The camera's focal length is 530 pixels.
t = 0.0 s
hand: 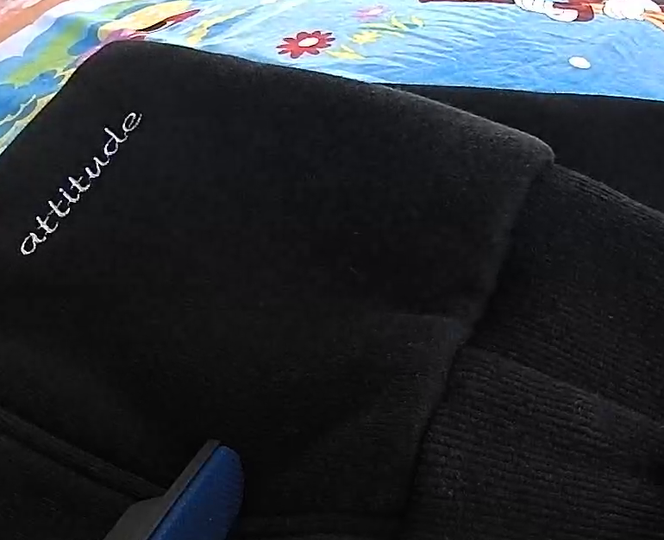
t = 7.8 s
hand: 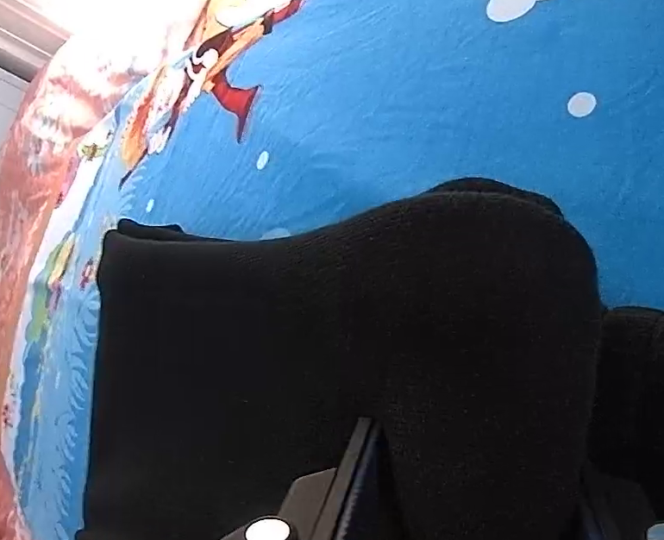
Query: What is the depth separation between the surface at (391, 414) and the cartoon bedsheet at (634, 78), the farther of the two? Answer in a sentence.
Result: Compared with the surface at (391, 414), the cartoon bedsheet at (634, 78) is farther from the lens by 5.8 cm.
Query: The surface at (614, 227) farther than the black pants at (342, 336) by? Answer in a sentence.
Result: The distance from the camera to the surface at (614, 227) exceeds that to the black pants at (342, 336) by 2.2 cm.
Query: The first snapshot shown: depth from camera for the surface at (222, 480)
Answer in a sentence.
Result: The depth of the surface at (222, 480) is 10.1 cm.
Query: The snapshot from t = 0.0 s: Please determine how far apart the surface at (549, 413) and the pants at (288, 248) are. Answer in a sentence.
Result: The 3D distance between the surface at (549, 413) and the pants at (288, 248) comes to 7.6 cm.
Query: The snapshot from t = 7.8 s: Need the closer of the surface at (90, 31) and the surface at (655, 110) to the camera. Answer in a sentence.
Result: Measured from the camera, the closer of the surface at (90, 31) and the surface at (655, 110) is the surface at (655, 110).
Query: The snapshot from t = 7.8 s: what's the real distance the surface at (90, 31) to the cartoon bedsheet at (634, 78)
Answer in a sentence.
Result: The real-world distance between the surface at (90, 31) and the cartoon bedsheet at (634, 78) is approximately 131.2 cm.
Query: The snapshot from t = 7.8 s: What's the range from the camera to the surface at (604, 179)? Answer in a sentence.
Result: The distance from the camera to the surface at (604, 179) is 17.5 cm.
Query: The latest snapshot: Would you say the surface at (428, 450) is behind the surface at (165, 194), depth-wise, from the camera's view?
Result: no
